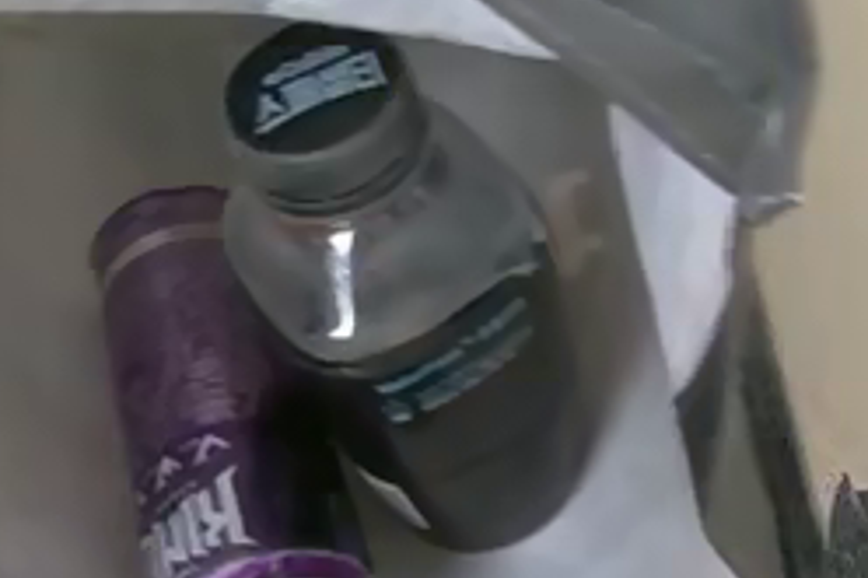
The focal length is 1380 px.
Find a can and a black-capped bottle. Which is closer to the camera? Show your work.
Can: at (250, 541), depth ≈ 34.2 cm
Black-capped bottle: at (390, 243), depth ≈ 31.0 cm
Compare the depths: 31.0 < 34.2
Closer: black-capped bottle
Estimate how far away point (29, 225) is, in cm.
41.7
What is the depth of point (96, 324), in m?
0.404
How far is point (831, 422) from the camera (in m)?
0.398
